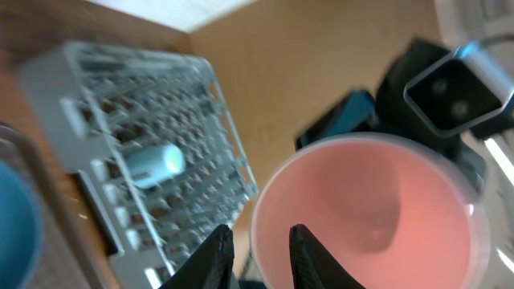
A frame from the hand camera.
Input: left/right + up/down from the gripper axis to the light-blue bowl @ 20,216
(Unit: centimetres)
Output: Left 27.0 centimetres and down 13.0 centimetres.
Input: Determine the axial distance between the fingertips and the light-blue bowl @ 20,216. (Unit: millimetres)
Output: 156 millimetres.
